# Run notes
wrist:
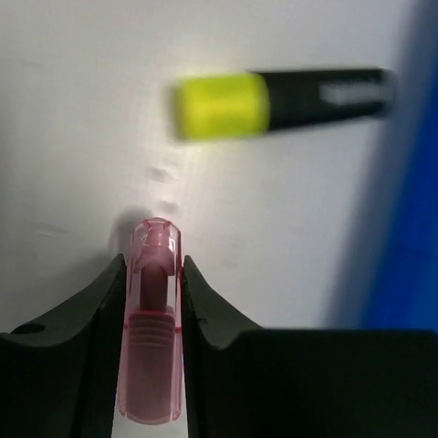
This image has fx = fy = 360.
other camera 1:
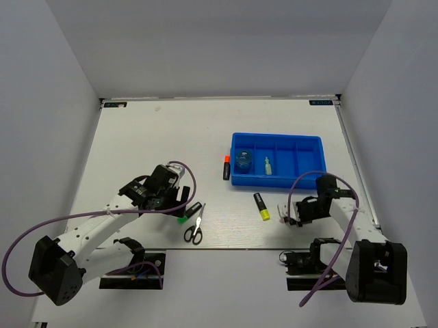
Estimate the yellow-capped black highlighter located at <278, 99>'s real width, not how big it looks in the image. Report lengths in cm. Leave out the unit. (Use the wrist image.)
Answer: 2.4
